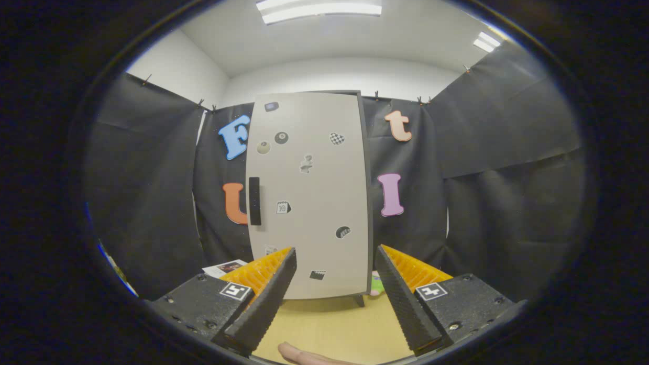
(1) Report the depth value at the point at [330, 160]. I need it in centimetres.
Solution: Approx. 44.3cm
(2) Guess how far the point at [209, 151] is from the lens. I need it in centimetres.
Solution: Approx. 101.3cm
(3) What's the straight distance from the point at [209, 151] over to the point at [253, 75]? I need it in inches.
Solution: Approx. 57.0in
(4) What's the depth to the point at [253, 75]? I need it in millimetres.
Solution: Approx. 1626mm
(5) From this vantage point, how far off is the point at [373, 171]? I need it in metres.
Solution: Approx. 0.995m
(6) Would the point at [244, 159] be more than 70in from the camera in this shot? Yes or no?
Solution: No
